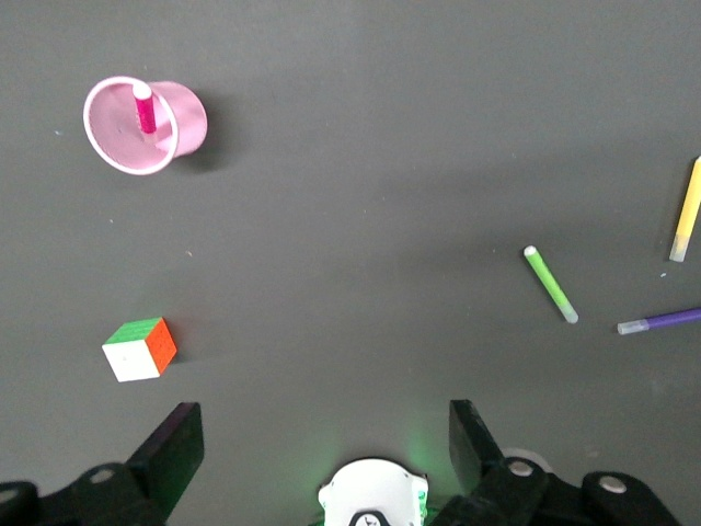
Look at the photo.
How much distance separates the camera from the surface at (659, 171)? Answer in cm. 49.9 centimeters
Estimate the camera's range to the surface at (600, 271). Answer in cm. 55.4 centimeters
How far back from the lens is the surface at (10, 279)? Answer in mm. 581 millimeters
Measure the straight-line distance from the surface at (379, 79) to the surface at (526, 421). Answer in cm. 54.5 centimeters
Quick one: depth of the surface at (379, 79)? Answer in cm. 46.8 centimeters
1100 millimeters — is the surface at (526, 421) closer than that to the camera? Yes
